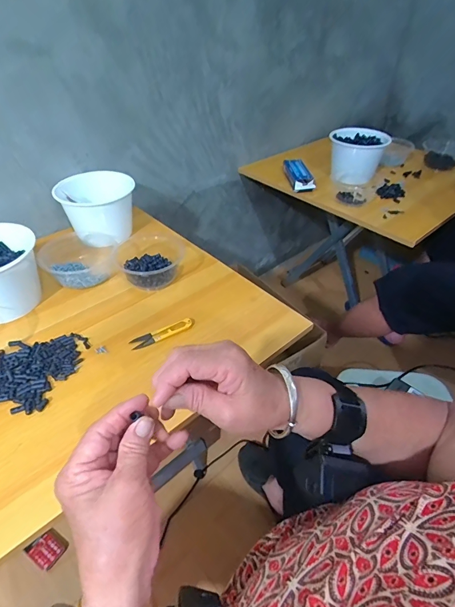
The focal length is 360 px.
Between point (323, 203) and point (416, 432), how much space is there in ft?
2.147

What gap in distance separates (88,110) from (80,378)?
0.539 meters

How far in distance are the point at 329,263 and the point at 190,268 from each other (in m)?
0.764

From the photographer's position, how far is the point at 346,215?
822 millimetres

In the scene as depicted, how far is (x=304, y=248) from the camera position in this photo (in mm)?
1370

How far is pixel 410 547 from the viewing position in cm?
20.8

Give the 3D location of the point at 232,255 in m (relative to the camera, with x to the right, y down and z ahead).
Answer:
(0.016, -0.161, 1.191)

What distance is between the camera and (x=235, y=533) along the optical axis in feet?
2.579

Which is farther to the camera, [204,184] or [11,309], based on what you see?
[204,184]

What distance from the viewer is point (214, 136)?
925 millimetres

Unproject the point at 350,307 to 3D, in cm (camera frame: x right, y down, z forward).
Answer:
(37.1, 1.1, 108.3)

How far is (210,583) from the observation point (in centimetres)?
71.2

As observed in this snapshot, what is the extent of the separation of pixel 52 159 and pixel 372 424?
2.441ft

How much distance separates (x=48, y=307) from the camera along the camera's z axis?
0.632m

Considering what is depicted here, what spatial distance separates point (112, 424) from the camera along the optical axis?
259 mm

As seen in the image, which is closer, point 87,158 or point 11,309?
point 11,309

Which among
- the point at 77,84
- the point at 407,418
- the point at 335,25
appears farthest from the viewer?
the point at 335,25

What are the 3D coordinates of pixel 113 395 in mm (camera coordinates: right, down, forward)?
(-158, 127, 496)

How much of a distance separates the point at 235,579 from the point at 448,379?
33.35 inches

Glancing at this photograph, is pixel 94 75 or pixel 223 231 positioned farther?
pixel 223 231

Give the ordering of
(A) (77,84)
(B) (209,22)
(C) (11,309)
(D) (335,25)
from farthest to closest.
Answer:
(D) (335,25), (B) (209,22), (A) (77,84), (C) (11,309)

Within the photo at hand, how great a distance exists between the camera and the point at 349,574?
219mm

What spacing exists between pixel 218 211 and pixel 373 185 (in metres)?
0.435
